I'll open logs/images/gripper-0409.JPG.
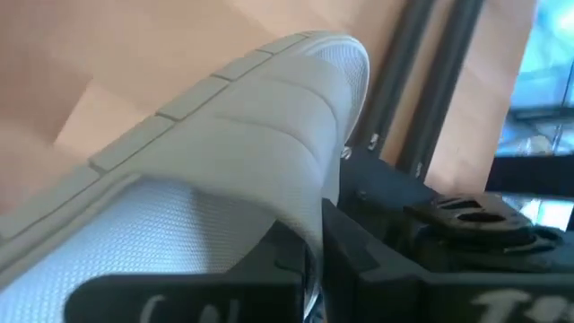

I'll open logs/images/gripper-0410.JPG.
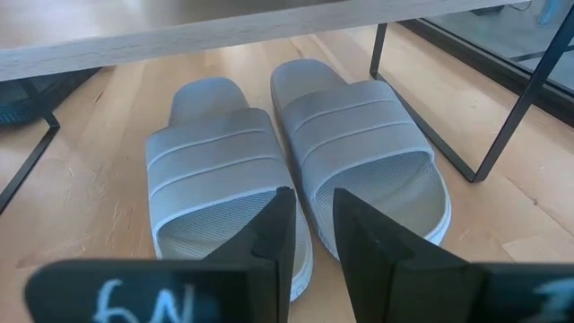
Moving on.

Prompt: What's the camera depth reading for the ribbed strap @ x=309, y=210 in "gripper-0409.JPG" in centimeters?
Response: 8.3

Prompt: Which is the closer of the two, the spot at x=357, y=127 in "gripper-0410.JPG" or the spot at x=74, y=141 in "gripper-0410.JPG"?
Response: spot at x=357, y=127 in "gripper-0410.JPG"

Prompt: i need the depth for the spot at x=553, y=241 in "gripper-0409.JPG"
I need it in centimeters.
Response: 10.0

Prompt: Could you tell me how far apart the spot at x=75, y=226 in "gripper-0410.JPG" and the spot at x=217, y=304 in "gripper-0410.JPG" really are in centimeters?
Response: 24.9

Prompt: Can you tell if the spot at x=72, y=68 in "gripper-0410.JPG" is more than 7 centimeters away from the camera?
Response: Yes

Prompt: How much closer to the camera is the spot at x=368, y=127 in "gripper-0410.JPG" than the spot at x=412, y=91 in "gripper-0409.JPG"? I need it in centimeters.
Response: 7.7

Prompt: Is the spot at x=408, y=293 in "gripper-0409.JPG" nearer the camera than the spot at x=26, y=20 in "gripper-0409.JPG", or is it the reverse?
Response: spot at x=408, y=293 in "gripper-0409.JPG"

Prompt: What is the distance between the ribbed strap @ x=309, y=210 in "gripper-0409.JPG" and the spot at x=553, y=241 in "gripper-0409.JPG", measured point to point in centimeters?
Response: 8.9

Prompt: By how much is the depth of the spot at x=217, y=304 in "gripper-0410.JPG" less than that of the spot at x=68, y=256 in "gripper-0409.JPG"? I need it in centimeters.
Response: 5.2

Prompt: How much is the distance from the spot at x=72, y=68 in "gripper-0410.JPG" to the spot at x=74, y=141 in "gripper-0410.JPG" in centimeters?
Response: 24.9

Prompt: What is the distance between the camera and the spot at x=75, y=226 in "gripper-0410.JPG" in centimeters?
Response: 22.8

